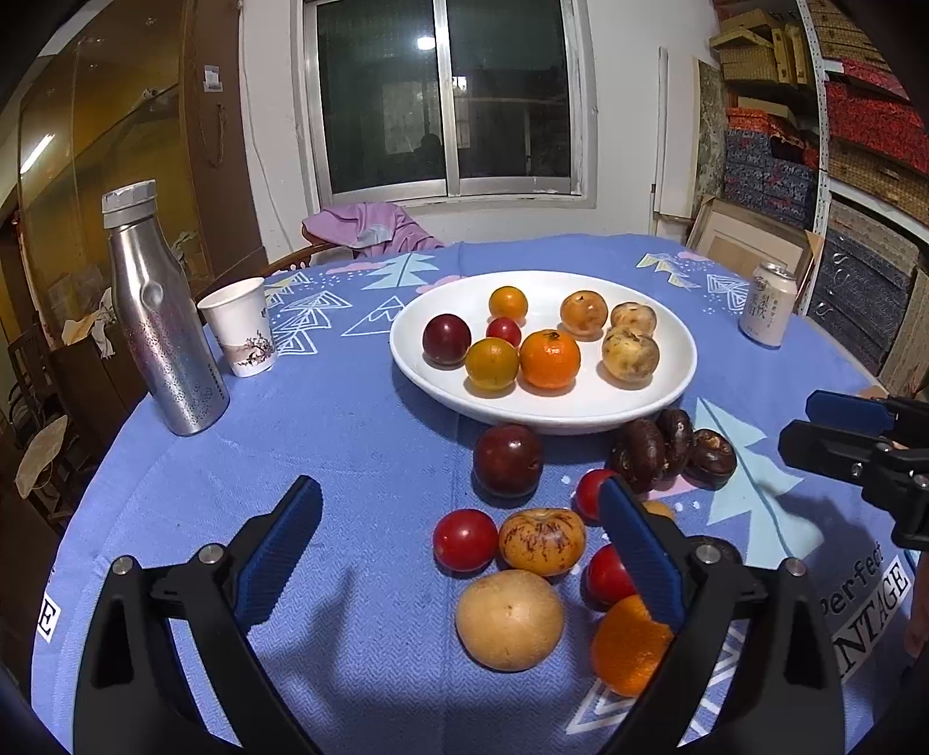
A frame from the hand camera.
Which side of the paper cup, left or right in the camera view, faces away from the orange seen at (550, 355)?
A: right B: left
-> B
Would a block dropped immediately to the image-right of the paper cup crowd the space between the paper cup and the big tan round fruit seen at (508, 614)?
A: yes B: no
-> A
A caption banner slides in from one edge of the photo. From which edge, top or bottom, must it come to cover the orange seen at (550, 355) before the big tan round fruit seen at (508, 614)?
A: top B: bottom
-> A
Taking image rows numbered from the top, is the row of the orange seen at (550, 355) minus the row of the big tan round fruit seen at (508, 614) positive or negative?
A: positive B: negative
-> B
